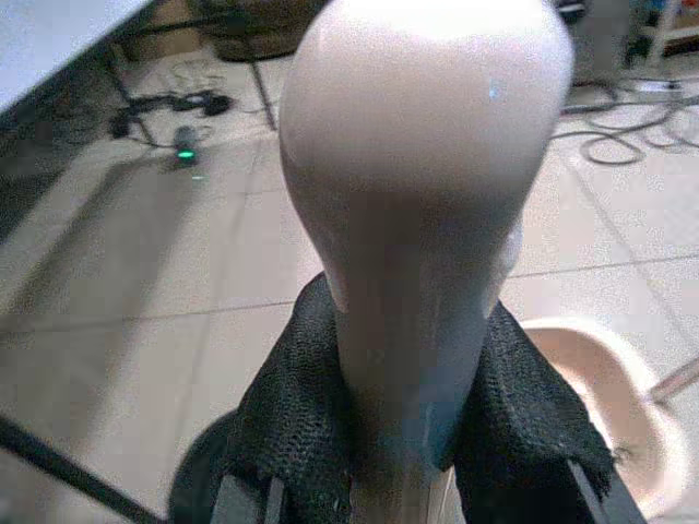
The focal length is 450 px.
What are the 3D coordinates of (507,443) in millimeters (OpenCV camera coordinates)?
(20, 23, 57)

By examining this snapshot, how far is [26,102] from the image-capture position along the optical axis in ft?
1.87

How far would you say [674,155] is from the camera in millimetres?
1231

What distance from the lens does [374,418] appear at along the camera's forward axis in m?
0.06

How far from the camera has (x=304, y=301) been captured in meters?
0.07

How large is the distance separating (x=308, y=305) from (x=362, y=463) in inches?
1.04

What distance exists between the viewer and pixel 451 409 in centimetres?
6.0

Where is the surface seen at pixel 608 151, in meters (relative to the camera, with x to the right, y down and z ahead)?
(0.747, -0.329, 1.293)

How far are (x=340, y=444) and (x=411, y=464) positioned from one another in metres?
0.02

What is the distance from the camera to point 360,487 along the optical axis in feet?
0.25

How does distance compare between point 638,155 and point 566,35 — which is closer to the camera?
point 566,35

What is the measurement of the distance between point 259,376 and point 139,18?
1.01m

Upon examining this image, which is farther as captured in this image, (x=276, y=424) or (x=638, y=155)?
(x=638, y=155)

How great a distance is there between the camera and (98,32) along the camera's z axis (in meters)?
0.74

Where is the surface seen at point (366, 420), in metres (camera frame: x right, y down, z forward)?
(0.002, 0.022, 0.063)

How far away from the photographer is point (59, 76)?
2.065 feet

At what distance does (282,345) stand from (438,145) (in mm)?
37

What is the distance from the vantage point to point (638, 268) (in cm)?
99.3

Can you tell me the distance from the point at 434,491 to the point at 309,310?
0.04 meters
